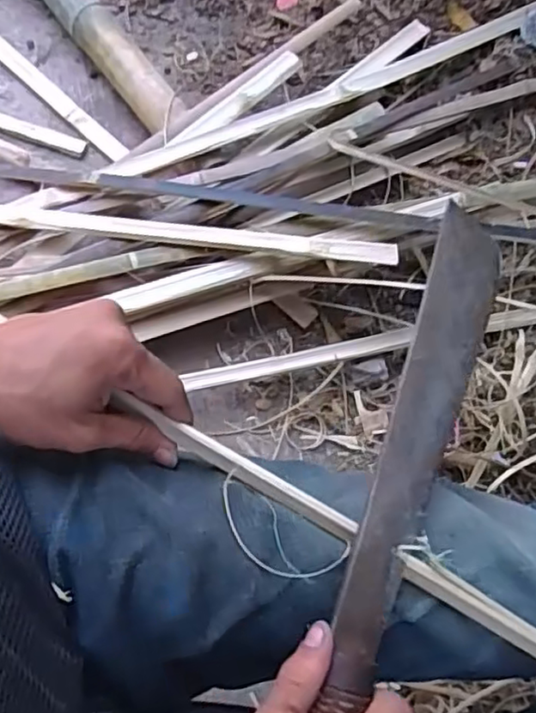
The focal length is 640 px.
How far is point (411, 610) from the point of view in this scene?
358 millimetres

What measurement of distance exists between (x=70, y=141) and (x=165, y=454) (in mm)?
642

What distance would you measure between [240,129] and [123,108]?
198mm

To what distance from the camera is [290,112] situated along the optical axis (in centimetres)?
83.4

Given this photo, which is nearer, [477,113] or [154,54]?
[477,113]

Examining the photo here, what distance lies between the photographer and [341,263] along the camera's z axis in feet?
2.459

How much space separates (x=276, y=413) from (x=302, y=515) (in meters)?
0.395

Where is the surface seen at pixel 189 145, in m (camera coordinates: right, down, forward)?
(-0.098, -0.259, 0.806)

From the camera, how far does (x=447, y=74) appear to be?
88.0cm

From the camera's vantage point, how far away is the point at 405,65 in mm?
867

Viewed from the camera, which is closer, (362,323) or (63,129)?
(362,323)

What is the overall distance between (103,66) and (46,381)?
0.697 m

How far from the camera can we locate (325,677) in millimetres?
318

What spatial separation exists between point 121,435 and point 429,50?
73.6 centimetres

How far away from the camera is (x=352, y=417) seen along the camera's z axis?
75.7 cm

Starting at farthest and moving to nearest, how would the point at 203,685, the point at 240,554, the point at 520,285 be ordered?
the point at 520,285, the point at 203,685, the point at 240,554

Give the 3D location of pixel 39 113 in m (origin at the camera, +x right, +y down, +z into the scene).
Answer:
(-0.318, -0.335, 0.901)

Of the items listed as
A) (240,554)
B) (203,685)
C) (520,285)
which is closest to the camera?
(240,554)

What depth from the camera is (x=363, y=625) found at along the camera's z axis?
0.338m

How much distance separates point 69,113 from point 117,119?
0.065 meters

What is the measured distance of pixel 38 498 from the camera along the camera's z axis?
1.131ft

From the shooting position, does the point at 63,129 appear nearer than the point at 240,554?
No

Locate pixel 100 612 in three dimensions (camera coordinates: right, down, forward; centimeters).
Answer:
(-8.9, 13.6, 32.9)
